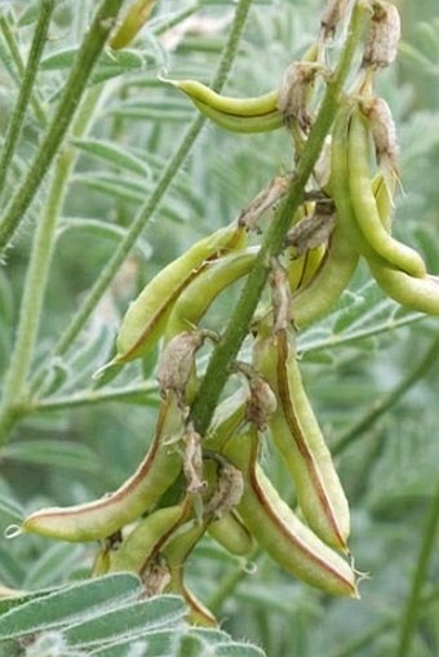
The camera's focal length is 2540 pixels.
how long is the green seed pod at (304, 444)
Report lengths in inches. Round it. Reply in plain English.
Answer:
It's 1 inch long.
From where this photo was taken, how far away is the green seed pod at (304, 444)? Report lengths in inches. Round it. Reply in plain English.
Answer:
Its depth is about 11 inches.
